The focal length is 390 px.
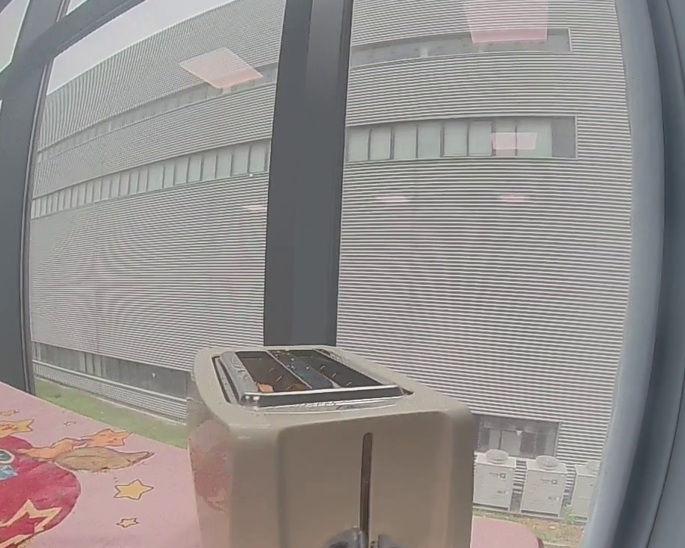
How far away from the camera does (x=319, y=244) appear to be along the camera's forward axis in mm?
754

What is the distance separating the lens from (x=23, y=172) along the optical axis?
1.39m

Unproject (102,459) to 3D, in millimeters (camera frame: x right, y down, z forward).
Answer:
(-307, 222, 418)

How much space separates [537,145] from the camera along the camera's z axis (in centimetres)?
61.3

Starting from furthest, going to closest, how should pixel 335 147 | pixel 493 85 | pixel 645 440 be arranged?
1. pixel 335 147
2. pixel 493 85
3. pixel 645 440

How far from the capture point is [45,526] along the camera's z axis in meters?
0.26

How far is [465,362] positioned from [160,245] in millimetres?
781

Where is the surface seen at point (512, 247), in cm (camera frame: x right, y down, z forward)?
(27.6, -4.9, 61.2)

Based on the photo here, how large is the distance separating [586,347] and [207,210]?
0.82 m

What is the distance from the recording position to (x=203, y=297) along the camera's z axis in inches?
34.96

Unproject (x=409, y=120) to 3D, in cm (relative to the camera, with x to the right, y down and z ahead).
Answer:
(11.9, -28.6, 71.1)

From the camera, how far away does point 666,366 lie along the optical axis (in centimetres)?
36.4

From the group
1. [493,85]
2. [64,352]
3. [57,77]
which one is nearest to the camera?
[493,85]

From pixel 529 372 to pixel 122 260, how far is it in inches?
41.12

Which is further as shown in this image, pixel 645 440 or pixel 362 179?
pixel 362 179

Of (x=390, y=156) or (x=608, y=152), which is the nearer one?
(x=608, y=152)

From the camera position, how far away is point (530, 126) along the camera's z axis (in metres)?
0.62

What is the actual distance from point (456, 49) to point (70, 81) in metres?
1.41

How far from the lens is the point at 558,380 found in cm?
55.9

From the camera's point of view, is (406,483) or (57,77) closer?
(406,483)

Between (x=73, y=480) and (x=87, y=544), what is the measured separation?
0.14 m

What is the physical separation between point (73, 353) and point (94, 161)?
616mm

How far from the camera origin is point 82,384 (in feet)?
3.67
